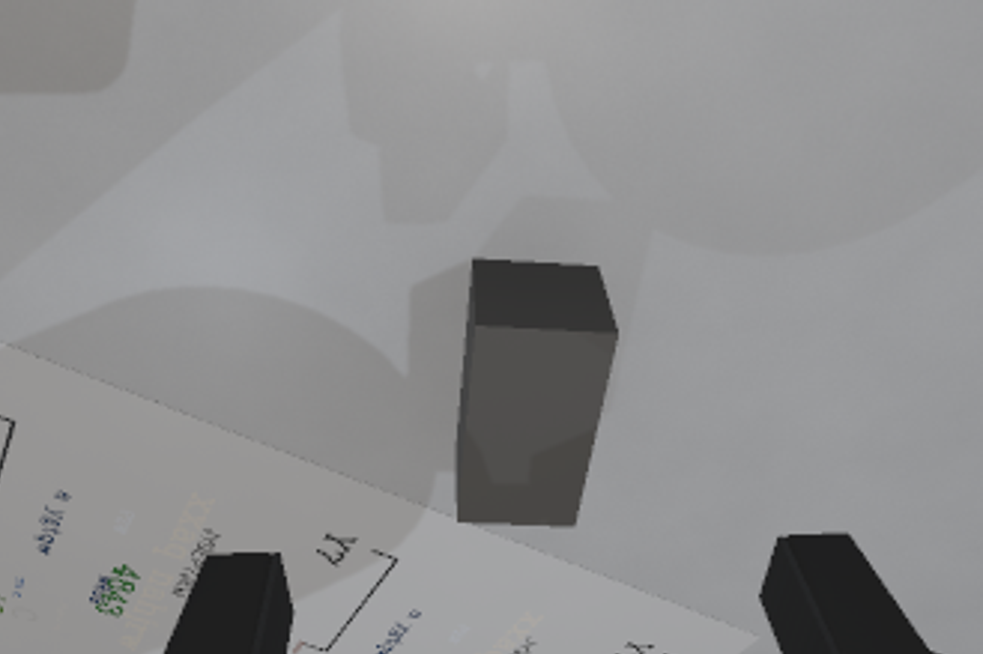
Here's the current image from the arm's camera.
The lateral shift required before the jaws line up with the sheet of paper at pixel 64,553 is 11 centimeters left.
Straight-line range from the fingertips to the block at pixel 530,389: 4 centimeters.
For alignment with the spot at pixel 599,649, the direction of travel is right.
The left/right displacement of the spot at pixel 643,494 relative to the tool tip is 4 centimeters right.
